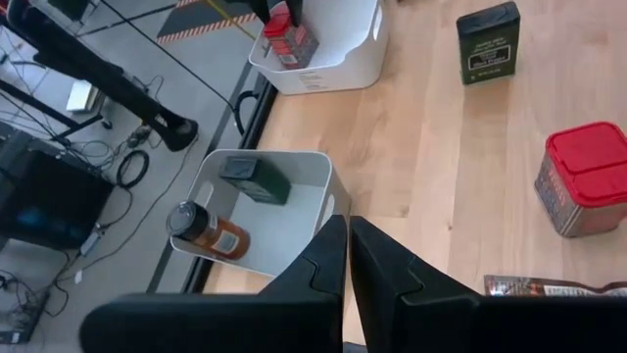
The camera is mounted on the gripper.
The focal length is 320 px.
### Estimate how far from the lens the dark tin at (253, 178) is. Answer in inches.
14.6 in.

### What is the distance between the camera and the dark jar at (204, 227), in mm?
358 mm.

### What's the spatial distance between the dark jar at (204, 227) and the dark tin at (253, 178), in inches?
3.1 in.

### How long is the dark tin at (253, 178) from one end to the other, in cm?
9.0 cm.

